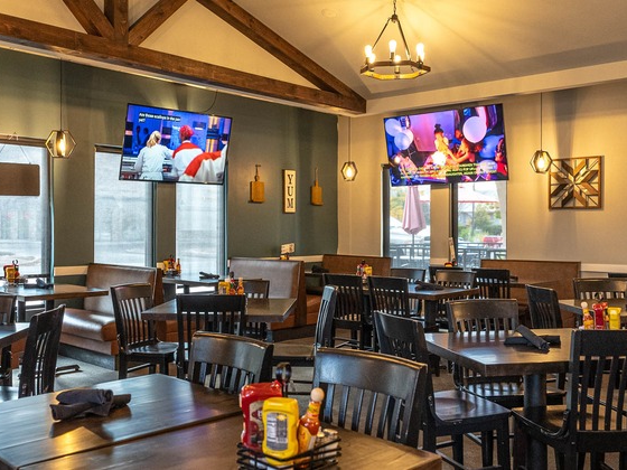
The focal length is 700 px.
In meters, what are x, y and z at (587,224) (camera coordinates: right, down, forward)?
(3.29, -0.13, 8.53)

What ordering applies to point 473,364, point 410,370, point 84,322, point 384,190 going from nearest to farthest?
point 410,370 < point 473,364 < point 84,322 < point 384,190

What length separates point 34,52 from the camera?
6.45 metres

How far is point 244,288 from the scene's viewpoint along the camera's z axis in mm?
5695

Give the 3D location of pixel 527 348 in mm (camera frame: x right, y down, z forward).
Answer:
(1032, 547, 3408)

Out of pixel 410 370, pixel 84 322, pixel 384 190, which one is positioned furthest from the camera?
pixel 384 190

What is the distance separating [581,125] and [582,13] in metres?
1.85

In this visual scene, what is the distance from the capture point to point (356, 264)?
33.1 ft

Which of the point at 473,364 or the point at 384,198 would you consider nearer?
the point at 473,364

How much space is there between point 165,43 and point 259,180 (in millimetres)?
2805

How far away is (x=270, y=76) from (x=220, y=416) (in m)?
6.84

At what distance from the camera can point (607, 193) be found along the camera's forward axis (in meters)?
8.35

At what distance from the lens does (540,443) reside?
3090 millimetres

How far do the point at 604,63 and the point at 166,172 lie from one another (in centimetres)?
505

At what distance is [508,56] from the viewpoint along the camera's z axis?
26.4 ft

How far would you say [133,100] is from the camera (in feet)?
26.9

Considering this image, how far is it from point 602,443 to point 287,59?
6852mm

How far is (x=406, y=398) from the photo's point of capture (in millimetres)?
2129

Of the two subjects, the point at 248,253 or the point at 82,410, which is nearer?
the point at 82,410

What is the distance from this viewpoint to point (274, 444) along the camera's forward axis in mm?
1689

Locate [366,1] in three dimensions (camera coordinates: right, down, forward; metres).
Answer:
(0.57, -2.50, 7.51)

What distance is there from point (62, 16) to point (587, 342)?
5409 mm
